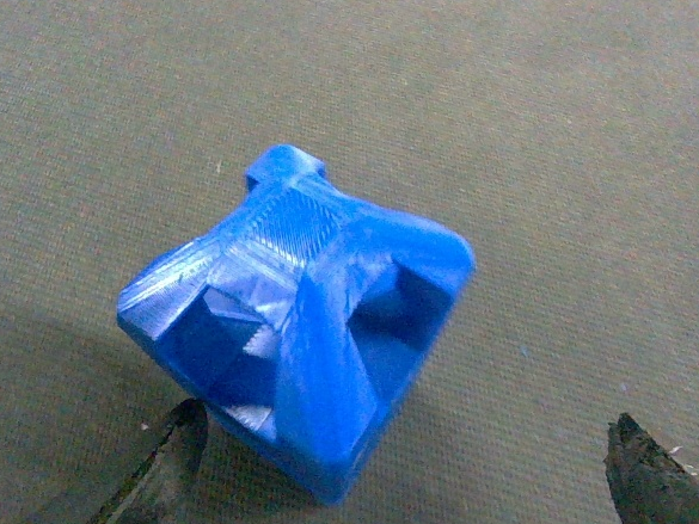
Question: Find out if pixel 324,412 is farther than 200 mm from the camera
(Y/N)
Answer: N.

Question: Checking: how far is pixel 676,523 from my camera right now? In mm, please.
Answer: 74 mm.

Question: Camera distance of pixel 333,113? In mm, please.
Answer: 211 mm.

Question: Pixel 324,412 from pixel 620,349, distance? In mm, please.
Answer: 128 mm.

